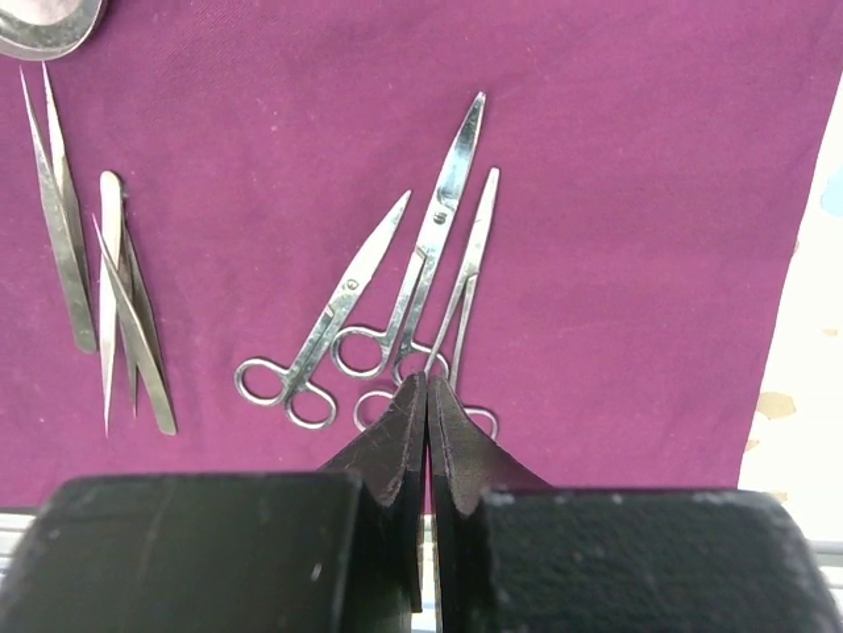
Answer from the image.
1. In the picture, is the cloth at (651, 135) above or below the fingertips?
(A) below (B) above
B
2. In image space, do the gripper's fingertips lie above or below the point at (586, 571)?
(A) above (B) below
A
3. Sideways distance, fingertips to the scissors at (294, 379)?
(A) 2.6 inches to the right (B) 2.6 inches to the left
B
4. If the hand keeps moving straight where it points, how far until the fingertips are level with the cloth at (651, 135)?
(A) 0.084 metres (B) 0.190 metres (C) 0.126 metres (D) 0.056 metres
A
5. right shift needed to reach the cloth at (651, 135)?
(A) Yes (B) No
A
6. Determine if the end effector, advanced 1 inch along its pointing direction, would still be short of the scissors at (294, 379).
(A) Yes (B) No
A
